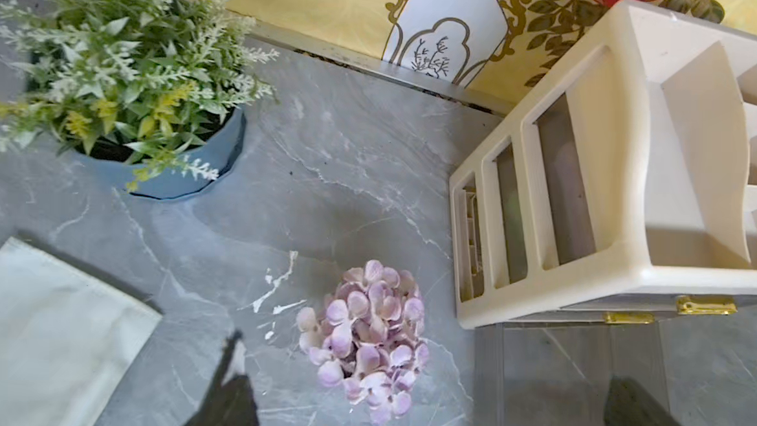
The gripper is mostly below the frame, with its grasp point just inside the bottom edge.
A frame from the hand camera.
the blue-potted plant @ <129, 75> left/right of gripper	left
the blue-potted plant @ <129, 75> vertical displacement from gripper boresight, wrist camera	up 1.6cm
